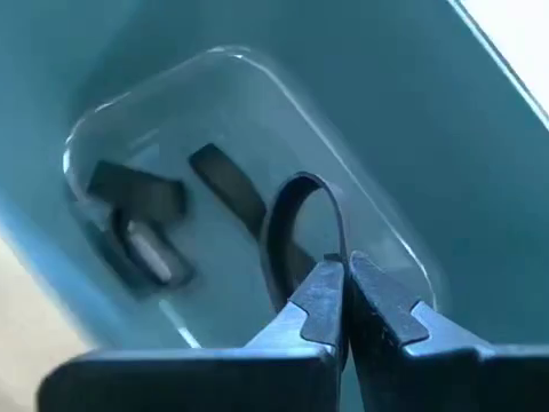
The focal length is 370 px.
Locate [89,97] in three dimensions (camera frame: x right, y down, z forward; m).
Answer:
(-0.100, -0.059, 0.212)

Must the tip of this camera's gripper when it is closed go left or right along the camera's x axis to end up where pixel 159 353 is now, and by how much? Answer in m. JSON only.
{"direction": "left", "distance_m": 0.032}

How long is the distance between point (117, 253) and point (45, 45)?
103mm

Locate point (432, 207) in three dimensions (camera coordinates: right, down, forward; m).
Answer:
(0.096, 0.001, 0.216)

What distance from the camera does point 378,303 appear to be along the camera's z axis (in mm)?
71

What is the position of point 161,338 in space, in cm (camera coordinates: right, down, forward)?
(-5.9, 7.0, 20.3)

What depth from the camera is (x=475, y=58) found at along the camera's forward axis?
0.486 ft

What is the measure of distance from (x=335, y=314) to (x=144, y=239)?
16.4 centimetres

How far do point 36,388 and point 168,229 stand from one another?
9.8 cm

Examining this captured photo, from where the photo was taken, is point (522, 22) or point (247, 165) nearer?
point (247, 165)

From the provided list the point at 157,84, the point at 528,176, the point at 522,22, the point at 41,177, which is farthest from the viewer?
the point at 522,22

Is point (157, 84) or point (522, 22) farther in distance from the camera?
point (522, 22)

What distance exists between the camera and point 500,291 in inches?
7.75

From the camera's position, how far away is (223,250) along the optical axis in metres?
0.220

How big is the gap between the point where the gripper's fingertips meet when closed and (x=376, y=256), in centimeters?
13.5

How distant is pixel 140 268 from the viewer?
0.208 meters

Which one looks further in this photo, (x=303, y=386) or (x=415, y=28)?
(x=415, y=28)

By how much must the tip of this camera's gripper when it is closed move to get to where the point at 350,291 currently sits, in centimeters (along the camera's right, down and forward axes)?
(-0.4, 0.1, -2.3)

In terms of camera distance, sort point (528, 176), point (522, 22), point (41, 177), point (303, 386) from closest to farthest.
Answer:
point (303, 386) → point (528, 176) → point (41, 177) → point (522, 22)

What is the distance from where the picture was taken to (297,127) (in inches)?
9.54

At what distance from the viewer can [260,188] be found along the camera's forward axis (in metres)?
0.230

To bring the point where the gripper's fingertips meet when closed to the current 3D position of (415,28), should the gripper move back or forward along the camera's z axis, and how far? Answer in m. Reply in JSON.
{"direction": "forward", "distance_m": 0.053}

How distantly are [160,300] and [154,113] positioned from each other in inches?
4.23

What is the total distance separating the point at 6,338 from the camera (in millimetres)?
195

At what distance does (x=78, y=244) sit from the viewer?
20.5 centimetres

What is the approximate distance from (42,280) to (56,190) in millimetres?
47

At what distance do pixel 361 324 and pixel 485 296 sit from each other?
0.168m
